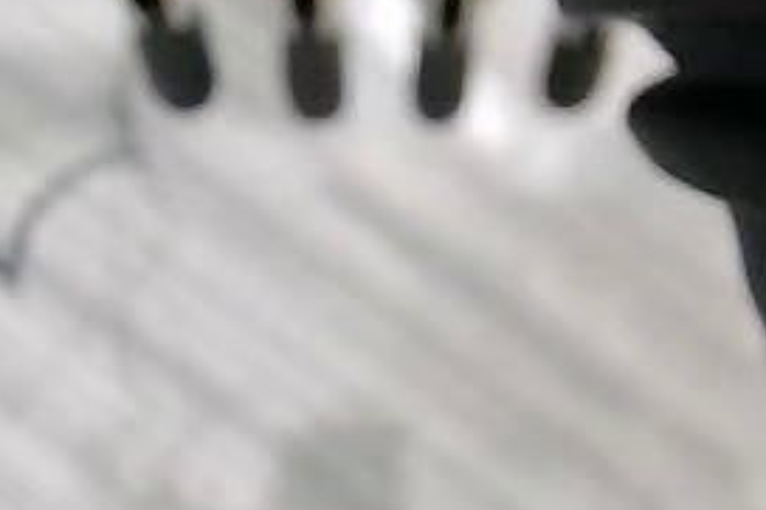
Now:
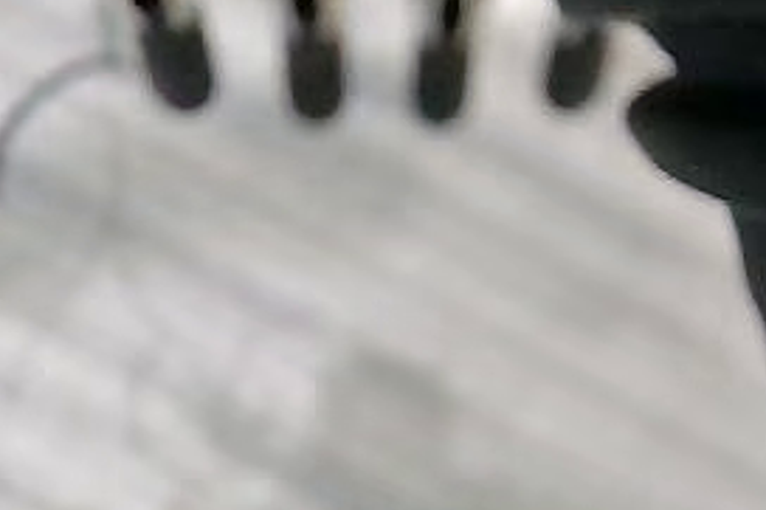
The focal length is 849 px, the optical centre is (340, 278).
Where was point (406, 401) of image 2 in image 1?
out of view
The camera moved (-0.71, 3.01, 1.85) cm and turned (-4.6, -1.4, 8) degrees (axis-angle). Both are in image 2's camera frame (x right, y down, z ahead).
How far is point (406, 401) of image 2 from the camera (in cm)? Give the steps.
Same point in image 1: out of view, so can't triangulate
Depth by eye ≈ 53.8 cm
